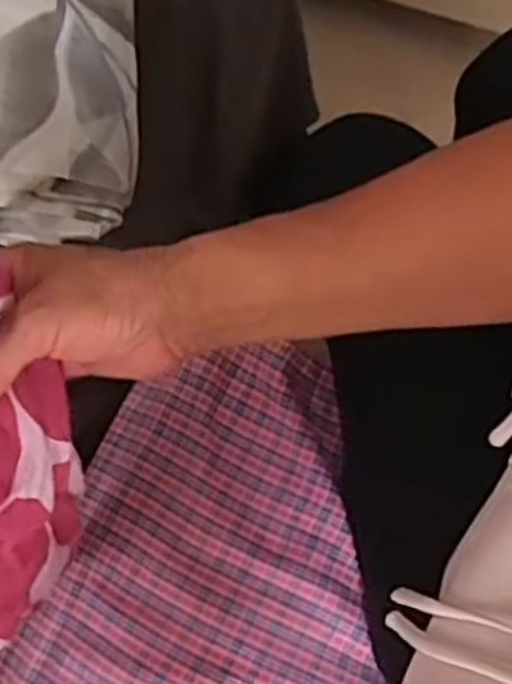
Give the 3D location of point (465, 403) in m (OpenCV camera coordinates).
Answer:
(0.114, 0.034, 0.504)

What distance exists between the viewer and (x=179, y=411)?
550 mm

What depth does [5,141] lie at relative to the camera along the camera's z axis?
0.488 m

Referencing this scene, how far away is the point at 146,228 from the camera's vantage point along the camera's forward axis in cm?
60.8

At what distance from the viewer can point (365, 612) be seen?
0.512 metres

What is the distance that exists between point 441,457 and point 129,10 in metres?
0.316

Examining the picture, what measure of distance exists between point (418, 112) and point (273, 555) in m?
0.627

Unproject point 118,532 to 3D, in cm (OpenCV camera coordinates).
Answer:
(-8.1, 11.2, 52.9)

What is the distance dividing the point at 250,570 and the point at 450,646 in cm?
23.9

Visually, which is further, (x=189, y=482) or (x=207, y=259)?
(x=189, y=482)

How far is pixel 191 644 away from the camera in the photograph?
19.70 inches

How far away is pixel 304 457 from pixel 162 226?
0.193 m

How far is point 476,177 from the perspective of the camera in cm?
35.2

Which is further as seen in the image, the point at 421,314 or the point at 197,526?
the point at 197,526

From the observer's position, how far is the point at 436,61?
100.4 cm

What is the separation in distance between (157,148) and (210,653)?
31.9cm

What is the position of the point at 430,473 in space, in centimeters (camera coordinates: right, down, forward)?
(9.8, 7.5, 51.7)

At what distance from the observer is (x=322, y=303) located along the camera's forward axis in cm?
39.2

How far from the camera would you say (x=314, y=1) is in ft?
3.345

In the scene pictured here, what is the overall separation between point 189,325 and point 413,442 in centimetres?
17.5

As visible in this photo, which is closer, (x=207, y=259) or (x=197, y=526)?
(x=207, y=259)
